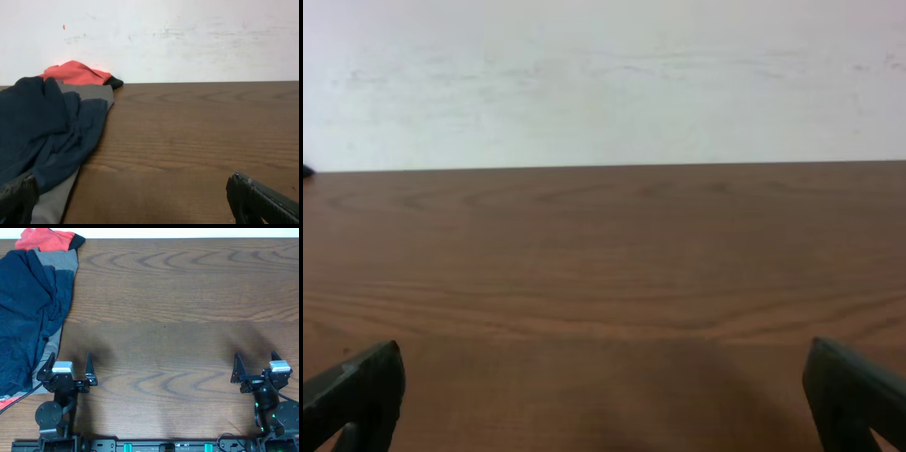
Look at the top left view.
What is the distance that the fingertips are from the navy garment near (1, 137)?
30 centimeters

